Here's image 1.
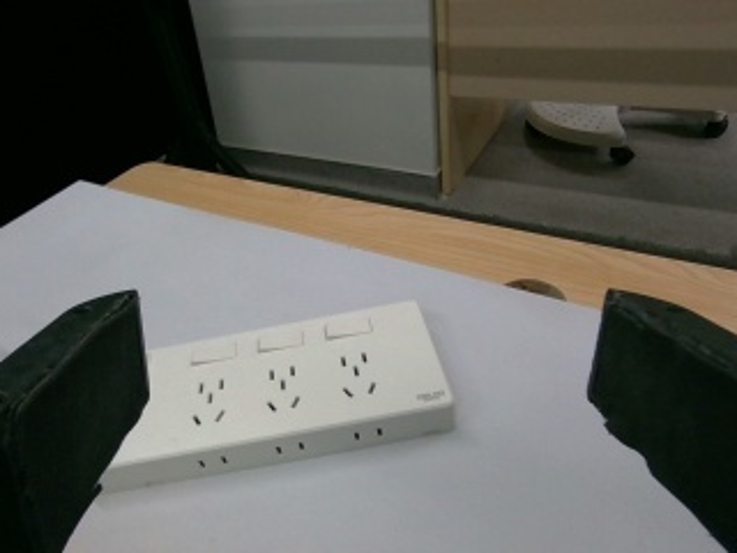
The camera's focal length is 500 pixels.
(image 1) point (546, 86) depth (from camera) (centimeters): 129.1
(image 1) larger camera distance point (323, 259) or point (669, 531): point (323, 259)
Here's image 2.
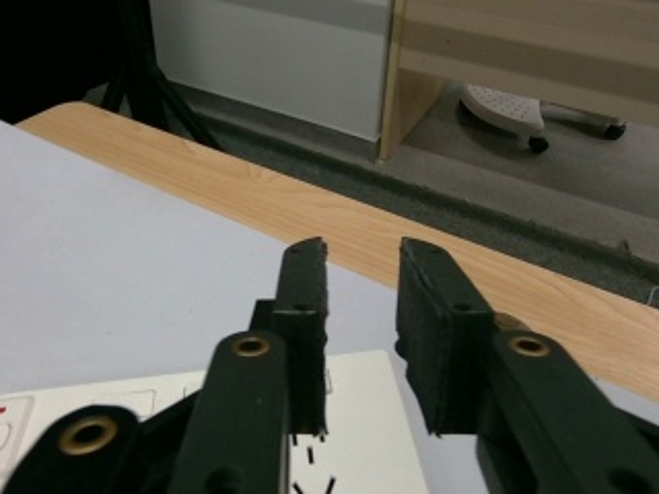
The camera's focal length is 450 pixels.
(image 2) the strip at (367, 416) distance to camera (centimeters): 21.5
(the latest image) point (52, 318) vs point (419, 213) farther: point (419, 213)
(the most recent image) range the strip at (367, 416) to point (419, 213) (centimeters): 116.9
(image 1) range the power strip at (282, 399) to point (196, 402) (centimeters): 5.2
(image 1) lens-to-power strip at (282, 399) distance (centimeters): 28.3
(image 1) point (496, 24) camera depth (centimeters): 125.6
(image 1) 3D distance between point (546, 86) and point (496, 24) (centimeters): 19.9
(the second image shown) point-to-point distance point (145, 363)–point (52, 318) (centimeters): 7.6
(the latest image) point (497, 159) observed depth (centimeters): 153.9
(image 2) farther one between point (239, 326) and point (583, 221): point (583, 221)
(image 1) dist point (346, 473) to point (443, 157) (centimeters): 136.3
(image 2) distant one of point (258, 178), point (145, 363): point (258, 178)
